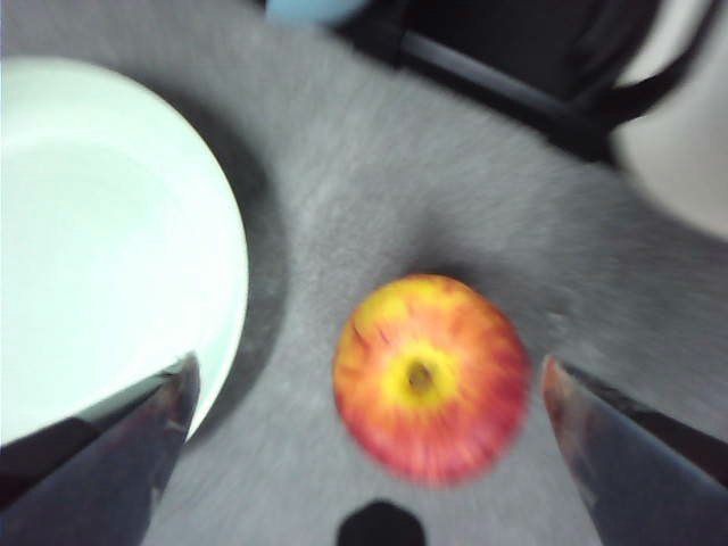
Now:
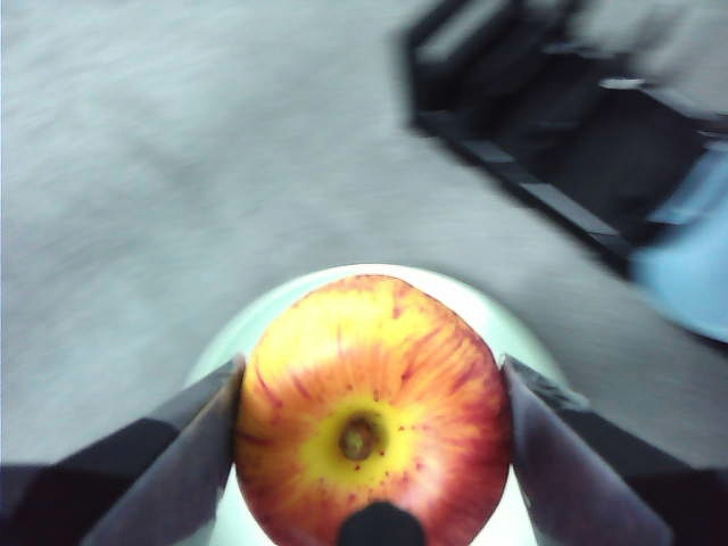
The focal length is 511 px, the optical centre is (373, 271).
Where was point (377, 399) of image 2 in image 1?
moved
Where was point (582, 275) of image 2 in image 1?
[248, 47]
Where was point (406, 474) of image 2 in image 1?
moved
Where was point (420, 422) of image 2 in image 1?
moved
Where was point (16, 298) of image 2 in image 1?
out of view
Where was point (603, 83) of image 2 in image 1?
out of view
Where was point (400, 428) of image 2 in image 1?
moved
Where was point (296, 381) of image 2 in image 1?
moved
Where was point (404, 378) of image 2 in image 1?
moved
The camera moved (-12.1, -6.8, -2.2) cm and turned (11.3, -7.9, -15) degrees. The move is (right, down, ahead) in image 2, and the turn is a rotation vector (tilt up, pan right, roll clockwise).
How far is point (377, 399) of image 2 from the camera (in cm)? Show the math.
Match in image 1: it moved, so can't triangulate
Estimated depth ≈ 10.7 cm
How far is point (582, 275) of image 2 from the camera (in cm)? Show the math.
Match in image 1: (248, 47)
Lens distortion: small
Without the rotation = (248, 47) rotated by (-11.3, 7.9, 15) degrees = (370, 147)
Disparity in x = 370 - 582 = -212 px
Pixels from centre = 370 - 373 = -3 px
Depth = (focal length × move right - pixels from centre × move ahead) / disparity = (511 × (-12.1) - (-3) × (-2.2)) / (-212) = (-6183.1 - 6.6) / (-212) = -6189.7 / (-212) = 29.2 cm
